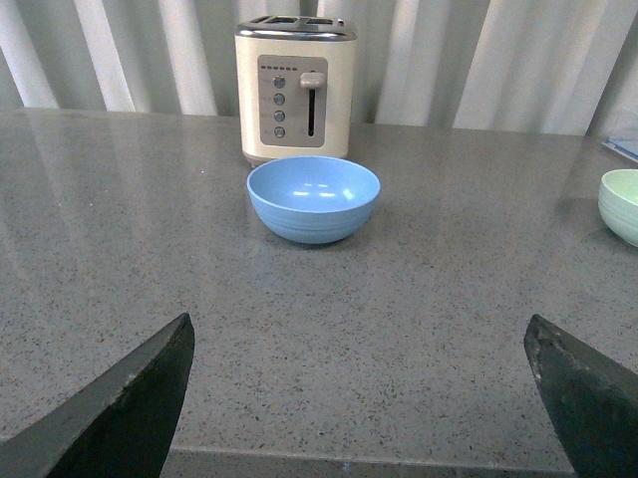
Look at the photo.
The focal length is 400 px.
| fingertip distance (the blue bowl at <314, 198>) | 36.7 cm |
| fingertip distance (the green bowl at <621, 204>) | 42.4 cm |
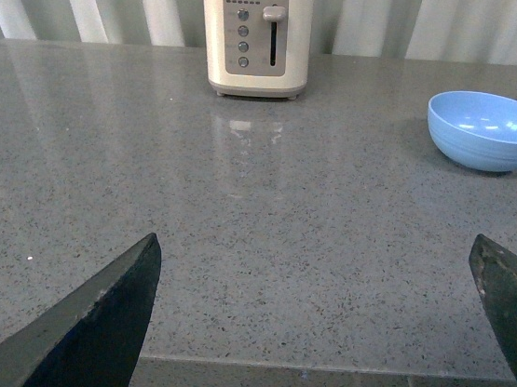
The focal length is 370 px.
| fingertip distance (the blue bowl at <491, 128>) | 43.7 cm |
